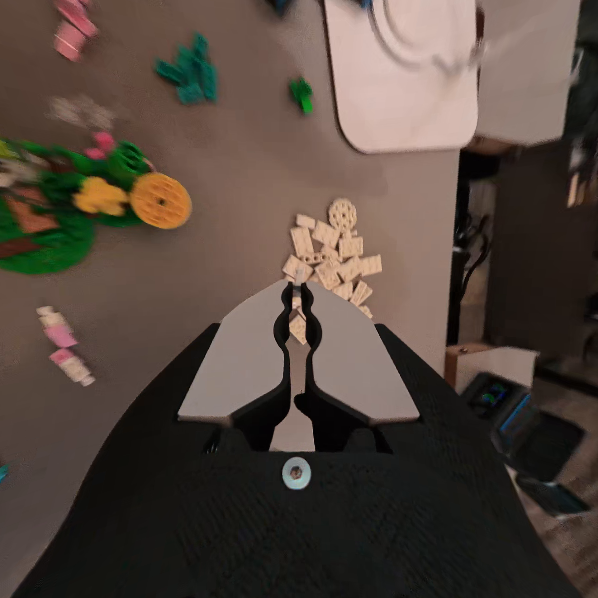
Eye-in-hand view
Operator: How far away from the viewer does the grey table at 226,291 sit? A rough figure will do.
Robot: 21 cm
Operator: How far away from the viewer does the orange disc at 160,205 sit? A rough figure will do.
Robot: 16 cm
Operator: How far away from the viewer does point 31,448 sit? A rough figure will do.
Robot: 17 cm
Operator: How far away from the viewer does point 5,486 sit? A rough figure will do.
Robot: 17 cm
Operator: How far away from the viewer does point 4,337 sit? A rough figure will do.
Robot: 16 cm
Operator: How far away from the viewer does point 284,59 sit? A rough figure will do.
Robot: 20 cm
